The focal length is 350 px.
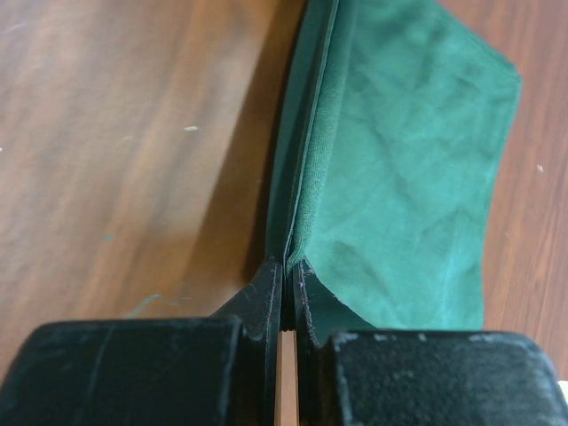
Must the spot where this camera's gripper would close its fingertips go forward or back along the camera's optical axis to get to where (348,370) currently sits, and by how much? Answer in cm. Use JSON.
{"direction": "back", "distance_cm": 11.8}

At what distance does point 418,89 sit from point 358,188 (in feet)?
0.307

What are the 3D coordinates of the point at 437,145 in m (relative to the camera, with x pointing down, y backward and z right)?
(-0.057, -0.271, 0.114)

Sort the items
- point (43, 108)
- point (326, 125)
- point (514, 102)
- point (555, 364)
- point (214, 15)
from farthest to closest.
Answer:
point (555, 364), point (514, 102), point (326, 125), point (214, 15), point (43, 108)

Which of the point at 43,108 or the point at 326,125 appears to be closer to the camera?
the point at 43,108

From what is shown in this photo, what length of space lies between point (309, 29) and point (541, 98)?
0.299 m

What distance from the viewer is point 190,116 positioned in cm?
17.4

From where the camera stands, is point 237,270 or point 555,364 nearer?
point 237,270

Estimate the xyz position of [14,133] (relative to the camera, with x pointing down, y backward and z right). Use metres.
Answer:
(-0.034, -0.139, -0.111)

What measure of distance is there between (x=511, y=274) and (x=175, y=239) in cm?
33.2

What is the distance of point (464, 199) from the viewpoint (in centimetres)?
29.3

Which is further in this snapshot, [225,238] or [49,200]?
[225,238]

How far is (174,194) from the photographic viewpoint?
173mm

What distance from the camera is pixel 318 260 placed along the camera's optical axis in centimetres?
21.8

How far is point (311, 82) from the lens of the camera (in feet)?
0.658

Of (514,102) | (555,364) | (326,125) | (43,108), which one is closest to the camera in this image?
(43,108)

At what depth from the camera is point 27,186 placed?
5.60 inches

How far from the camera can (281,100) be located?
0.201 metres

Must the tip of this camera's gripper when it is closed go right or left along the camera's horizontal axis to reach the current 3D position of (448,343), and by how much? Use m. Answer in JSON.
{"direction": "right", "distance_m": 0.016}

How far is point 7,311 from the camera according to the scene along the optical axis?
141 millimetres

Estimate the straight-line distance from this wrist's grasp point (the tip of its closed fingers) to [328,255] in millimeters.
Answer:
77

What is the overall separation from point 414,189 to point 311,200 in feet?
0.332

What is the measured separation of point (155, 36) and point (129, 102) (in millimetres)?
35

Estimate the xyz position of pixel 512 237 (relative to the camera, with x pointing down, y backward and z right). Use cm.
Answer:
(1.9, -34.5, 22.1)

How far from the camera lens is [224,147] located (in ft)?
0.605

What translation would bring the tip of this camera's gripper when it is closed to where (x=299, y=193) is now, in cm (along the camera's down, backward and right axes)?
(-3.2, -4.2, 0.6)

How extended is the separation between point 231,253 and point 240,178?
0.041 m
